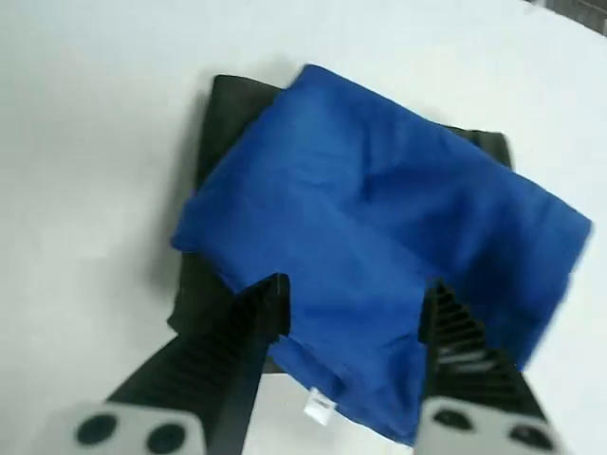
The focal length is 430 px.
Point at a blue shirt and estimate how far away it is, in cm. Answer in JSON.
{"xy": [379, 238], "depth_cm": 21.6}
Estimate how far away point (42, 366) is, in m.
0.212
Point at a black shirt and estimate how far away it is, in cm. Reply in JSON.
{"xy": [211, 142], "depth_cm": 22.3}
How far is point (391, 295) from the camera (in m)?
0.207
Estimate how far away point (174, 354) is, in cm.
9.4
